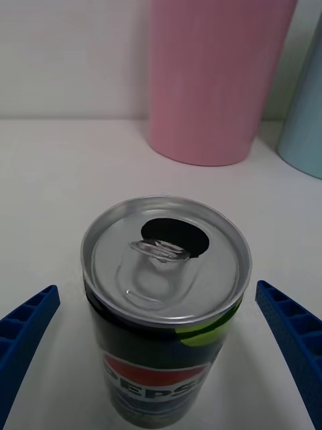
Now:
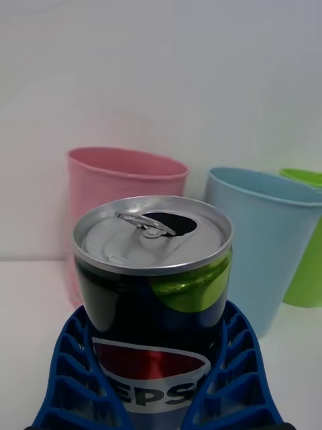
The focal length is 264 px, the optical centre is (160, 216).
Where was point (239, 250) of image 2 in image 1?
out of view
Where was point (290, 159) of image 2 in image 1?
out of view
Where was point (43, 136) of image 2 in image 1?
out of view
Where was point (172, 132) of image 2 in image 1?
out of view
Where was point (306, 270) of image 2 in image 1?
out of view
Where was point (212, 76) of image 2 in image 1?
out of view
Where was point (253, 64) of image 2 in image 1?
out of view
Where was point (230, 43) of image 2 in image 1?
out of view
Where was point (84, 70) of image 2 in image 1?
out of view
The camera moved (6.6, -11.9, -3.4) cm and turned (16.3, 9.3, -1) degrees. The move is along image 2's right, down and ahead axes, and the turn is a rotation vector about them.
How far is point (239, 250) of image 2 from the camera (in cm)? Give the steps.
Same point in image 1: out of view, so can't triangulate
Depth ≈ 32.9 cm
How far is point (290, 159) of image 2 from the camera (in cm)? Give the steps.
Same point in image 1: out of view, so can't triangulate
Depth ≈ 52.8 cm
